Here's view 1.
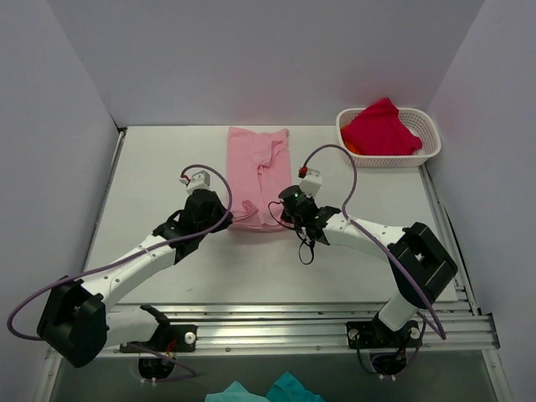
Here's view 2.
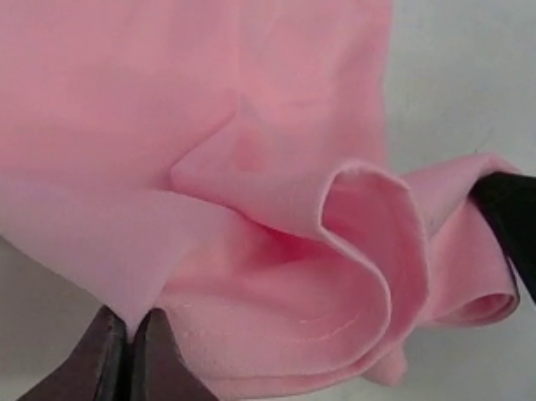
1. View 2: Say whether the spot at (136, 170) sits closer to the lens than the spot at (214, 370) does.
no
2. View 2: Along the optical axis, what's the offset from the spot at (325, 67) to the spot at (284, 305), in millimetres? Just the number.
-168
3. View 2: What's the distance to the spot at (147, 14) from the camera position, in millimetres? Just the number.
283
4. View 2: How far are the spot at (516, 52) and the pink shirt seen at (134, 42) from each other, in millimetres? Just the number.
253
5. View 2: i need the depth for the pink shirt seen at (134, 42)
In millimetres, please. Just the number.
279
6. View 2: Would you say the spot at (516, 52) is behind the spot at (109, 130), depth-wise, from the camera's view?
yes
